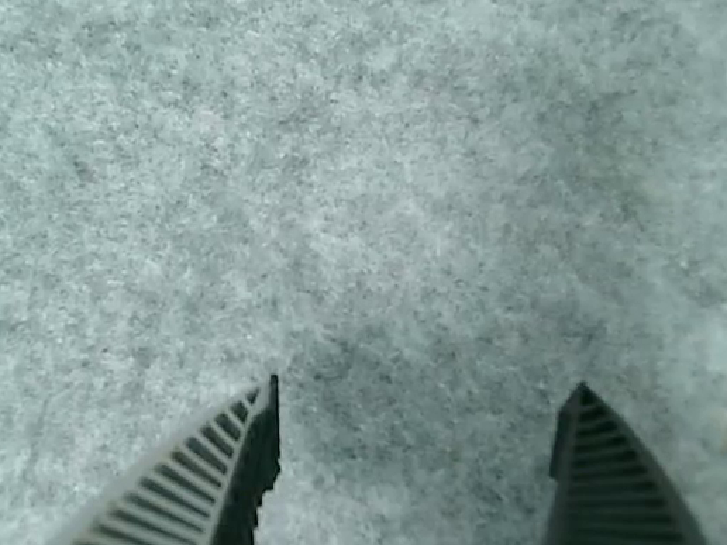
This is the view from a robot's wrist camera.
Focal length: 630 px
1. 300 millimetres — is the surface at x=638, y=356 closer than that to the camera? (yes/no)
yes
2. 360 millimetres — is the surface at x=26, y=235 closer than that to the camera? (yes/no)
yes
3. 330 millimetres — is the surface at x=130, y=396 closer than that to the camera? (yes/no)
yes
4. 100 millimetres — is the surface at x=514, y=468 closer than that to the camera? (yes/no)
no
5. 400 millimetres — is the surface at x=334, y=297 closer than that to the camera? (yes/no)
yes
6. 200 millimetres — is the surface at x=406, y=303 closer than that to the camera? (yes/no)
yes
